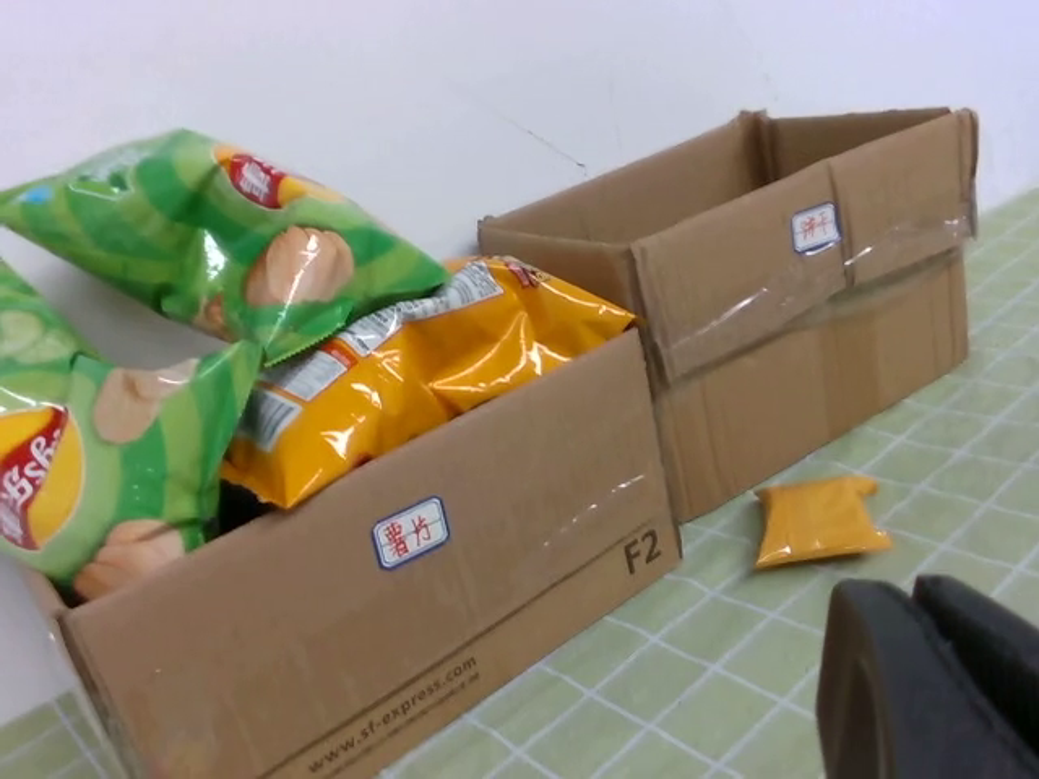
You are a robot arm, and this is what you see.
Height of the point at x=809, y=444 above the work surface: 0.021 metres
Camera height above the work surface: 0.337 metres
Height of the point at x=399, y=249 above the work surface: 0.234 metres
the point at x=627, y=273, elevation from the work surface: 0.189 metres
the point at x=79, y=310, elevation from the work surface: 0.225 metres
